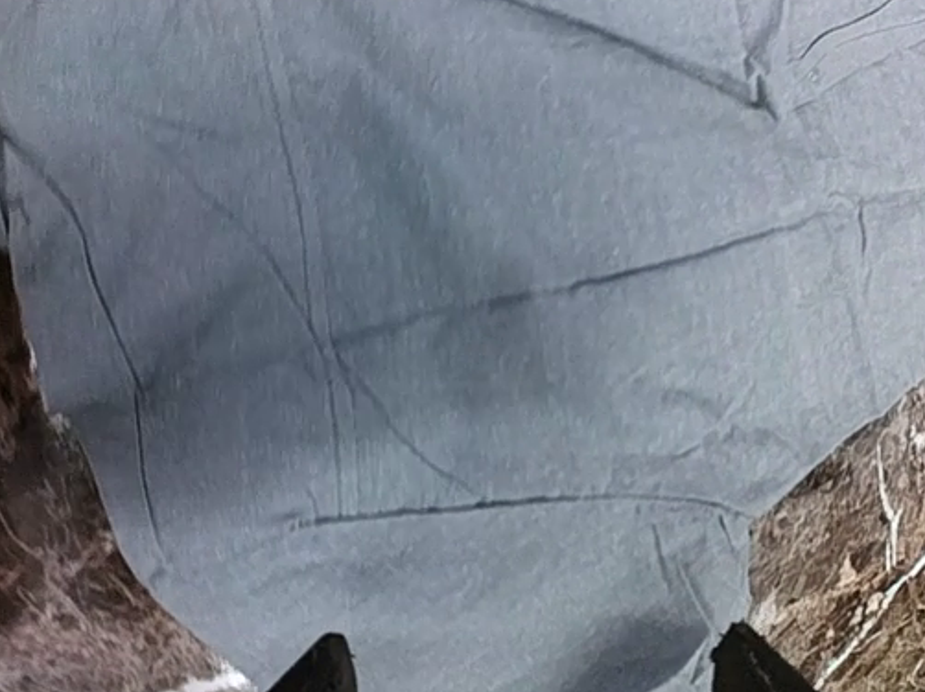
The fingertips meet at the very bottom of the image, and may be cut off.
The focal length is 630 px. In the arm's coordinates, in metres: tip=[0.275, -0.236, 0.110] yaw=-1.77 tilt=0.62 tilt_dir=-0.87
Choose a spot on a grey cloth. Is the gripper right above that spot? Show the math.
Grey cloth: at (478, 232)
Where the gripper would land: (406, 530)
Offset right in the picture ≈ 0.024 m
Offset up in the picture ≈ 0.088 m
Picture right, in the arm's axes = (cos(yaw), sin(yaw)) = (cos(-1.77), sin(-1.77)) = (-0.198, -0.980)
Picture up, in the arm's axes = (-sin(yaw), cos(yaw)) = (0.980, -0.198)
Move = offset right × picture right + offset up × picture up = 0.024 × (-0.198, -0.980) + 0.088 × (0.980, -0.198) = (0.081, -0.041) m
Goal = tip + move = (0.275, -0.236) + (0.081, -0.041) = (0.356, -0.277) m
Length of the move = √(0.081² + (-0.041)²) = 0.091 m
Lined up (within 0.02 m)? 0.091 ≥ 0.02, so no
